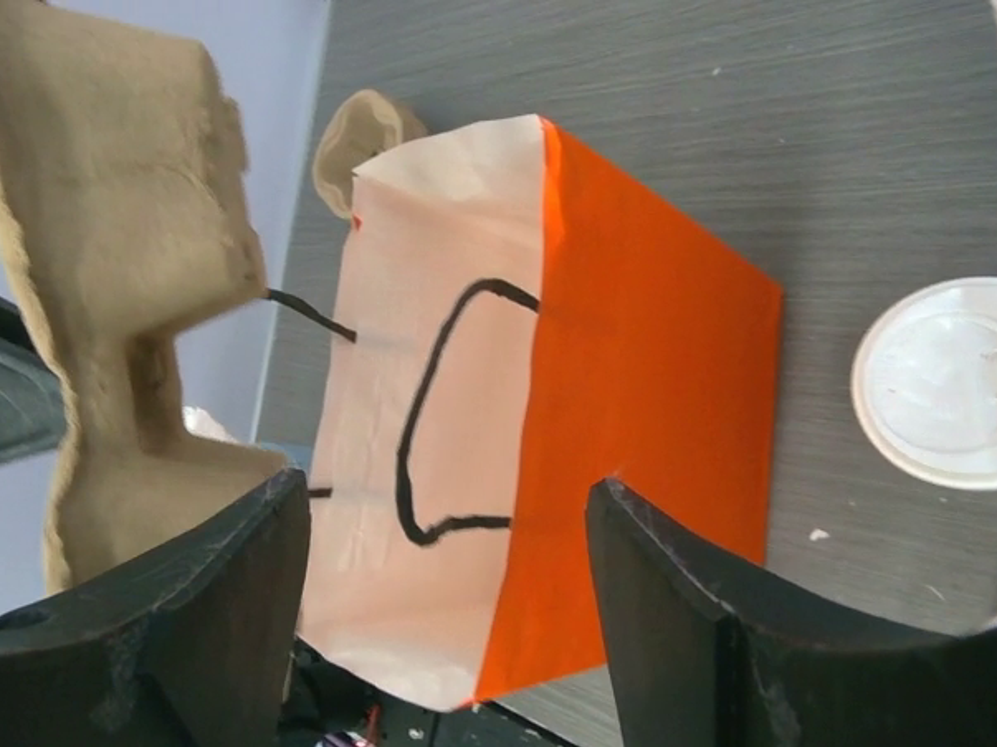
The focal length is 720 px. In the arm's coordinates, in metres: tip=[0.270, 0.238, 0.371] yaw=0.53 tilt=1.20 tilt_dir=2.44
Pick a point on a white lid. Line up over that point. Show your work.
White lid: at (982, 384)
Going straight down, the gripper lands at: (853, 525)
Gap right in the image: about 0.078 m
Gap up in the image: about 0.053 m
Image right, in the arm's axes = (cos(yaw), sin(yaw)) = (cos(0.53), sin(0.53)) = (0.863, 0.506)
Image up, in the arm's axes = (-sin(yaw), cos(yaw)) = (-0.506, 0.863)
Move = gap right * image right + gap up * image up = 0.078 * (0.863, 0.506) + 0.053 * (-0.506, 0.863) = (0.040, 0.085) m
Goal = tip + move = (0.270, 0.238) + (0.040, 0.085) = (0.310, 0.323) m
Length of the move = sqrt(0.040^2 + 0.085^2) = 0.094 m
Already lined up (within 0.02 m)? 0.094 >= 0.02, so no
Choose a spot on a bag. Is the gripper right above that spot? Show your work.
Bag: at (559, 359)
Going straight down, the gripper lands at: (853, 525)
Gap right in the image: about -0.037 m
Gap up in the image: about 0.055 m
Image right, in the arm's axes = (cos(yaw), sin(yaw)) = (cos(0.53), sin(0.53)) = (0.863, 0.506)
Image up, in the arm's axes = (-sin(yaw), cos(yaw)) = (-0.506, 0.863)
Move = gap right * image right + gap up * image up = -0.037 * (0.863, 0.506) + 0.055 * (-0.506, 0.863) = (-0.060, 0.029) m
Goal = tip + move = (0.270, 0.238) + (-0.060, 0.029) = (0.210, 0.267) m
Length of the move = sqrt((-0.060)^2 + 0.029^2) = 0.067 m
Lined up (within 0.02 m)? 0.067 >= 0.02, so no
